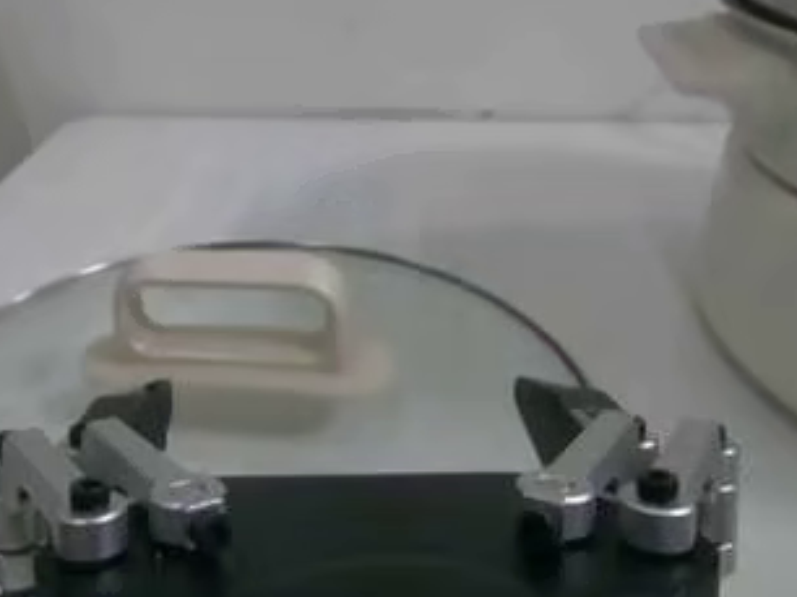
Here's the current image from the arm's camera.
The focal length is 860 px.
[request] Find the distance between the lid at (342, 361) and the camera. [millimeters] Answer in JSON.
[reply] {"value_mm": 315}
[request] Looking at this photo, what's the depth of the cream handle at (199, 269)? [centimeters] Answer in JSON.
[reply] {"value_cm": 31.0}
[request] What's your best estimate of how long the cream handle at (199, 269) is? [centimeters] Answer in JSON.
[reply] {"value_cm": 8.8}
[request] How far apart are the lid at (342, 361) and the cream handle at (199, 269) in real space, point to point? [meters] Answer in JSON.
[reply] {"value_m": 0.062}
